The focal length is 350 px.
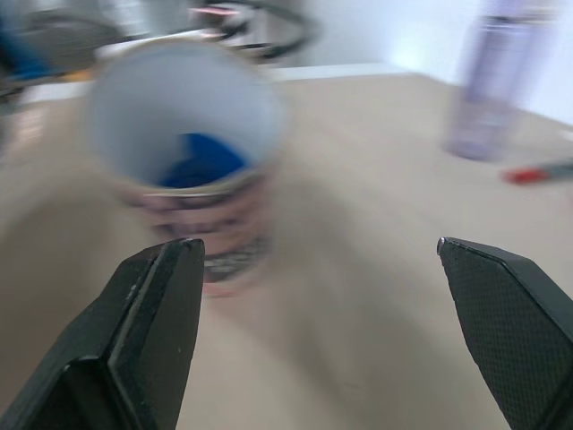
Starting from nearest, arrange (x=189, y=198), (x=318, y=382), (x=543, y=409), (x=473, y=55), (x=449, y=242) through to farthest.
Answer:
(x=543, y=409) < (x=449, y=242) < (x=189, y=198) < (x=318, y=382) < (x=473, y=55)

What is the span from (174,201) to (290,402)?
0.11 meters

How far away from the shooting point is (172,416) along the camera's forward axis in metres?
0.07

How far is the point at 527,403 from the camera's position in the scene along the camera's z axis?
0.07 m

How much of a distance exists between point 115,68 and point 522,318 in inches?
6.11

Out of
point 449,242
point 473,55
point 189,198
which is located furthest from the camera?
point 473,55

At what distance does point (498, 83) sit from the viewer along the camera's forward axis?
383 mm

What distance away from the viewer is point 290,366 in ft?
0.61

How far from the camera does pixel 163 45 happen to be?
143 millimetres

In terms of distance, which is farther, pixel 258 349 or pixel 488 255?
pixel 258 349

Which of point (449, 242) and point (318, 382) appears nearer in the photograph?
point (449, 242)

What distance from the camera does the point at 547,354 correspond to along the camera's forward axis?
0.200ft

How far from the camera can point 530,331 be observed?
6.5cm

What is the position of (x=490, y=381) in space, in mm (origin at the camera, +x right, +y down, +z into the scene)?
(45, 37, 77)

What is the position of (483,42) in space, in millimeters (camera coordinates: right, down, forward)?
(208, -186, 369)

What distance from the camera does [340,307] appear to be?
0.718 ft

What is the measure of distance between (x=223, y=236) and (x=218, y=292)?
0.08 m

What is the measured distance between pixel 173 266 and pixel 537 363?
0.236 ft

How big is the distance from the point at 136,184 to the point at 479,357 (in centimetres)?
11.7

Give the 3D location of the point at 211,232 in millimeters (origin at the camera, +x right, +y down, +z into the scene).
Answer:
(-32, 7, 149)

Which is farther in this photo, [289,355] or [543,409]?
[289,355]

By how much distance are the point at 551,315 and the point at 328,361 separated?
14.4 cm

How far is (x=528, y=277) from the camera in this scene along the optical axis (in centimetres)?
7.0
